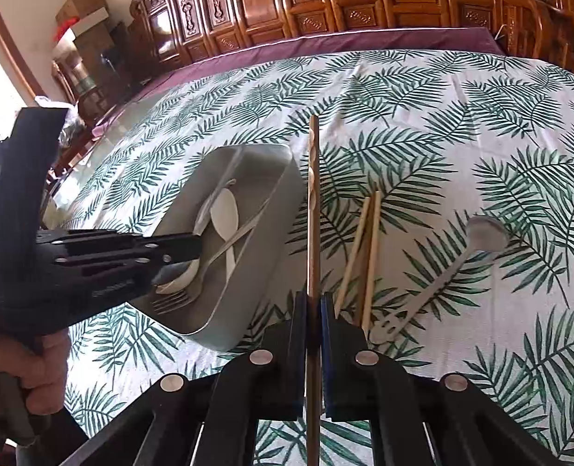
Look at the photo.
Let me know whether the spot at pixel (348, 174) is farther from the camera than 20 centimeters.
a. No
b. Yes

b.

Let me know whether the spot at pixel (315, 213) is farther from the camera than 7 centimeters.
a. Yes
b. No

a.

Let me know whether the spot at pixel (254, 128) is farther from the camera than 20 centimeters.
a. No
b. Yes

b.

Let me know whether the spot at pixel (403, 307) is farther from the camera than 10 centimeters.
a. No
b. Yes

b.

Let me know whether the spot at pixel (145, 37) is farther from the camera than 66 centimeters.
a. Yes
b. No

a.

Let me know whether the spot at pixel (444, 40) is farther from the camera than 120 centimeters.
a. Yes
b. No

b.

